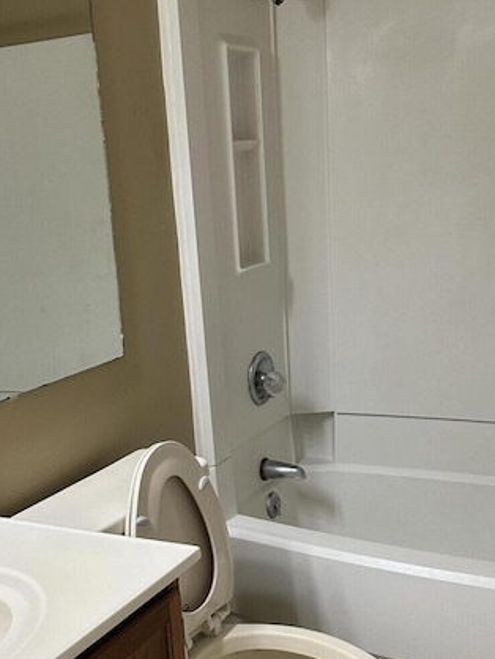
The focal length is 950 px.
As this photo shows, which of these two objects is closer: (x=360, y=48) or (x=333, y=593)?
(x=333, y=593)

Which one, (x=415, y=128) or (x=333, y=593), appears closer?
(x=333, y=593)

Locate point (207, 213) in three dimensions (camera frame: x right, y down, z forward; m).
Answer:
(-0.11, -0.31, 2.59)

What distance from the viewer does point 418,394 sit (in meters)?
3.12

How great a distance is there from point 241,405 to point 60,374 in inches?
33.1

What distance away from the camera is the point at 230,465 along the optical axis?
9.07 feet

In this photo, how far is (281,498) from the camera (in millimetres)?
3038

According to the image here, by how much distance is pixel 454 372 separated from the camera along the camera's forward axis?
10.0 ft

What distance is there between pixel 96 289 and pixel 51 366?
232 mm

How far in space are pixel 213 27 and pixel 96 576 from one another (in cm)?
168

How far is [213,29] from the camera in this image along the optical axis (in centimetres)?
264

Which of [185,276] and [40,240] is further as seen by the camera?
[185,276]

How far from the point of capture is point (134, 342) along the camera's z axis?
238 cm

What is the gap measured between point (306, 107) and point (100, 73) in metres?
1.00

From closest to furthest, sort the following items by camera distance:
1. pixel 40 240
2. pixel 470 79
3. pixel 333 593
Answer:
pixel 40 240 < pixel 333 593 < pixel 470 79

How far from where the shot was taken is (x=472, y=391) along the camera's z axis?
3.04m

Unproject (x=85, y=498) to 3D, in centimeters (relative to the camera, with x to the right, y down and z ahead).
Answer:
(-35, 37, 202)

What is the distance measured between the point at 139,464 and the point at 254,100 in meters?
1.38

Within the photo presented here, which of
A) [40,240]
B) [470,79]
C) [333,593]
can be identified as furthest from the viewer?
[470,79]

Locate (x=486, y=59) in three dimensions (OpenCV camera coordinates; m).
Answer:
(0.70, -0.79, 2.87)

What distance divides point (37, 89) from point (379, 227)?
4.43 feet

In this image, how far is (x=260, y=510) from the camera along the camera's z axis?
9.52 feet

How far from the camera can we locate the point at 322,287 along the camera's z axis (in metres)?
3.16
